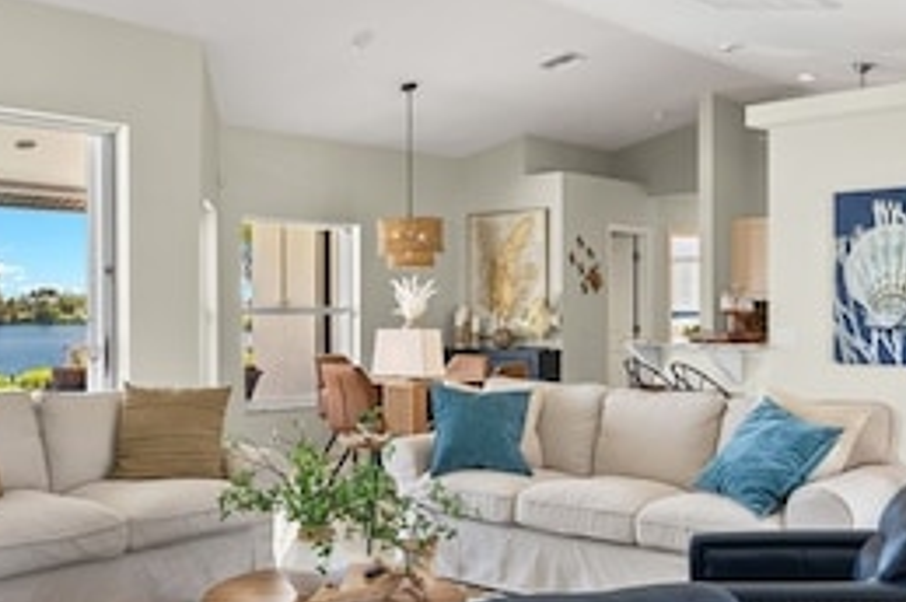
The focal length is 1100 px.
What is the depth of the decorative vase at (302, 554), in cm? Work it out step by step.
Edges: (275, 515), (308, 594)
Physical size: about 29.3 cm
Size in pixels = sqrt((308 - 275)^2 + (594 - 515)^2) = 86 px
Distance = focal length * physical size / size in pixels = 1100 * 29.3 / 86 = 374.8 cm
